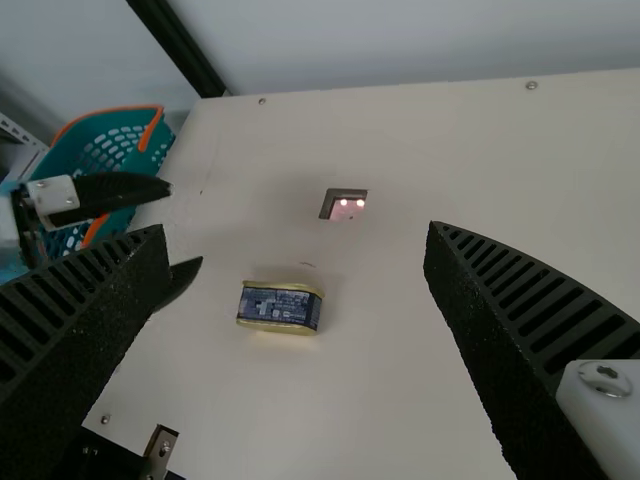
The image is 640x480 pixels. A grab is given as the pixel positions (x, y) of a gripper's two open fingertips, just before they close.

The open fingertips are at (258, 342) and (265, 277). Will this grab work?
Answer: Yes

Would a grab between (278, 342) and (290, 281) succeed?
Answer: Yes

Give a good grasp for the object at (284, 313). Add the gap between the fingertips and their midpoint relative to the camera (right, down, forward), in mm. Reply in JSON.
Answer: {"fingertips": [[271, 341], [291, 282]], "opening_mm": 75, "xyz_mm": [-47, 86, 474]}

